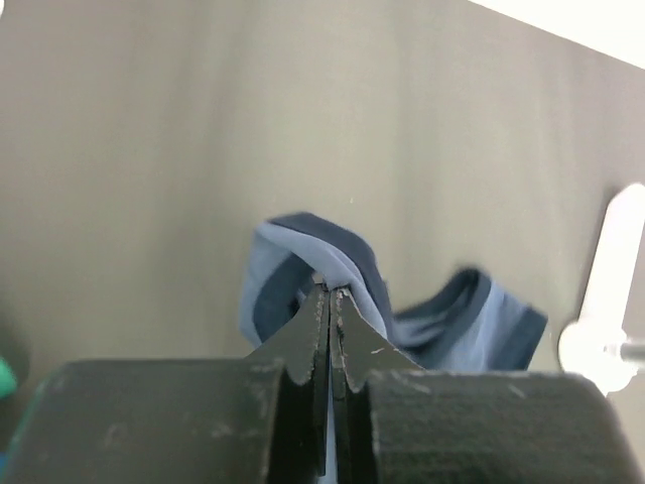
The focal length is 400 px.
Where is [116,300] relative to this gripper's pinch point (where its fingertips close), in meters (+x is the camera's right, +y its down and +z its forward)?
(-0.142, 0.020, 0.111)

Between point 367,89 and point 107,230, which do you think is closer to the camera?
point 107,230

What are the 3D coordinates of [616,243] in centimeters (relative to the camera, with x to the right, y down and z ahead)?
(28.5, 0.1, 38.4)

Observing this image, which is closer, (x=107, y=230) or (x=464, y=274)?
(x=107, y=230)

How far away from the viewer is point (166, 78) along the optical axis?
0.304 meters

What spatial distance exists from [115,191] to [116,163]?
0.020 metres

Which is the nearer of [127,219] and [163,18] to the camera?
[127,219]

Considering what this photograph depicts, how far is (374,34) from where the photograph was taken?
1.230ft

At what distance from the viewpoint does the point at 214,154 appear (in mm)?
302

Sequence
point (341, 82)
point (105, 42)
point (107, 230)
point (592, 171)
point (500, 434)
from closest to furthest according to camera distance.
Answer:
point (500, 434) → point (107, 230) → point (105, 42) → point (341, 82) → point (592, 171)

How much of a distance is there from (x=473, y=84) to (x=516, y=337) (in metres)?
0.251

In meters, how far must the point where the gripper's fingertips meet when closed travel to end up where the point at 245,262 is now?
0.155

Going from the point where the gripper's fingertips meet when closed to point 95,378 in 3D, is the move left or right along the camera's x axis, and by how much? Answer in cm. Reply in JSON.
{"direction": "left", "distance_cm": 2.1}

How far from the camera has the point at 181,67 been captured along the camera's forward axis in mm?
310

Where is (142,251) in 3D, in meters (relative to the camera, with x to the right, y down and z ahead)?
(-0.128, 0.006, 0.272)

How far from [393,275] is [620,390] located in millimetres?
255

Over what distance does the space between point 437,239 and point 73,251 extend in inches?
11.02

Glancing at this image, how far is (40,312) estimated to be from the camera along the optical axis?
0.246m

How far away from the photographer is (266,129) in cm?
32.0

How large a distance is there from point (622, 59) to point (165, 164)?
0.547 metres

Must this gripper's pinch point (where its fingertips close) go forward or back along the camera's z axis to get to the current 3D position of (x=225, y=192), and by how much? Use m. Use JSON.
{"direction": "forward", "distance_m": 0.150}

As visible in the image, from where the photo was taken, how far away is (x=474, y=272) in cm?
34.2

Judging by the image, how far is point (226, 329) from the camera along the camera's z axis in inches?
10.92

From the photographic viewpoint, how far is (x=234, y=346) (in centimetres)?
27.6

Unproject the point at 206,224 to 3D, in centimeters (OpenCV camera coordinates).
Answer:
(-8.9, -1.3, 28.9)

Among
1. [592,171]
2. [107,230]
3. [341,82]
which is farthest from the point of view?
[592,171]

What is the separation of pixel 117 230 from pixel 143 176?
4.3cm
